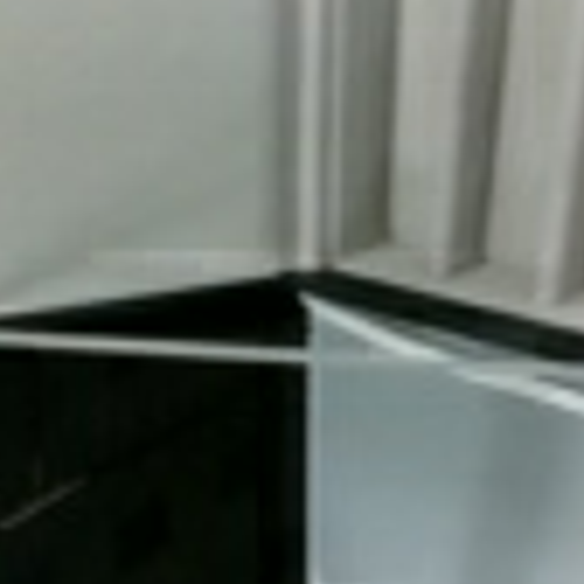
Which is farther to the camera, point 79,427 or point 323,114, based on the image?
point 79,427

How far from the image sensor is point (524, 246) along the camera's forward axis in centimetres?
27.2

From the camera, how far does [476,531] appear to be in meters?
0.41

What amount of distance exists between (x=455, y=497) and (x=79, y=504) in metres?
0.17

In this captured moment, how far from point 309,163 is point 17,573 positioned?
10.25 inches

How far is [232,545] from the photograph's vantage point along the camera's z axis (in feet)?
1.81

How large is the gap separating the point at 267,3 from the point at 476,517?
238 mm

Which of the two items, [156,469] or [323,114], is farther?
[156,469]

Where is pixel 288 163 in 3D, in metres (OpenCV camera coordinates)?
(-0.001, -0.032, 0.264)

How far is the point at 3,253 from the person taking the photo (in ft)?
0.78

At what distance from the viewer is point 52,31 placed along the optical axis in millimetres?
228

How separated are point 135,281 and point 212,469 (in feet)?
0.94

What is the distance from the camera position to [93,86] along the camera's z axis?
0.772ft

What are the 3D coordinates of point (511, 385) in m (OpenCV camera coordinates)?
(0.081, 0.035, 0.384)

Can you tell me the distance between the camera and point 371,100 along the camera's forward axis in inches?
10.84

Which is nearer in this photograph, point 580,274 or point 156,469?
point 580,274

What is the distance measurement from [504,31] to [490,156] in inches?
1.18

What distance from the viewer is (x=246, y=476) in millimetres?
545

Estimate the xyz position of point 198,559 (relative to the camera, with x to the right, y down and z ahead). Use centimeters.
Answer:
(-4.8, 13.7, 53.1)

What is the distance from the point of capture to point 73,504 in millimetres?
457

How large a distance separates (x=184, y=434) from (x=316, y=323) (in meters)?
0.12
